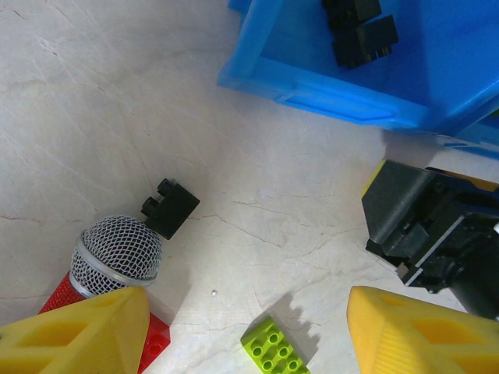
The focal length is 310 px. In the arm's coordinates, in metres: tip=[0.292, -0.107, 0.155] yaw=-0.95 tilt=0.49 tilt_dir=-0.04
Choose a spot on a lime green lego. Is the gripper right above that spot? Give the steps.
Lime green lego: at (266, 344)
Where the gripper would land: (187, 222)
Error right in the picture ≈ 0.059 m
Error up in the picture ≈ -0.100 m
Picture right, in the arm's axes = (cos(yaw), sin(yaw)) = (cos(-0.95), sin(-0.95)) = (0.582, -0.813)
Picture up, in the arm's axes = (-sin(yaw), cos(yaw)) = (0.813, 0.582)
Move = error right × picture right + error up × picture up = 0.059 × (0.582, -0.813) + (-0.100) × (0.813, 0.582) = (-0.047, -0.106) m
New position = tip + move = (0.292, -0.107) + (-0.047, -0.106) = (0.245, -0.213) m
Length of the move = √((-0.047)² + (-0.106)²) = 0.116 m
Lined up (within 0.02 m)? 0.116 ≥ 0.02, so no
